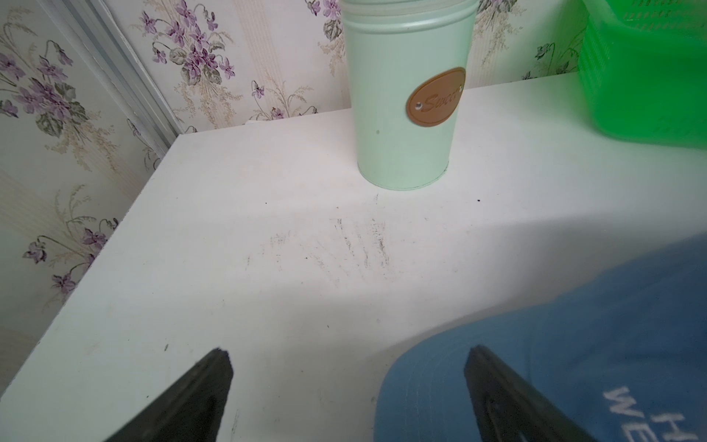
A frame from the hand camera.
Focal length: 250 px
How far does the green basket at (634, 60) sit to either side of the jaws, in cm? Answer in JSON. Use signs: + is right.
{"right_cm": 24.9}
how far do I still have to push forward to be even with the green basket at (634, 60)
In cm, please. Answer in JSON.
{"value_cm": 18.8}
